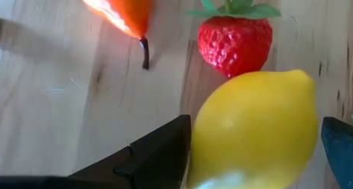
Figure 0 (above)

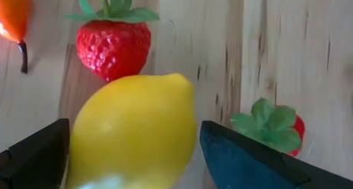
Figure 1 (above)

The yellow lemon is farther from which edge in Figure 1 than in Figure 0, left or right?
right
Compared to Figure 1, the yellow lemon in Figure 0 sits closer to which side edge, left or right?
right
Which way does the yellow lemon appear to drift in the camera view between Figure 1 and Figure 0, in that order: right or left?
right
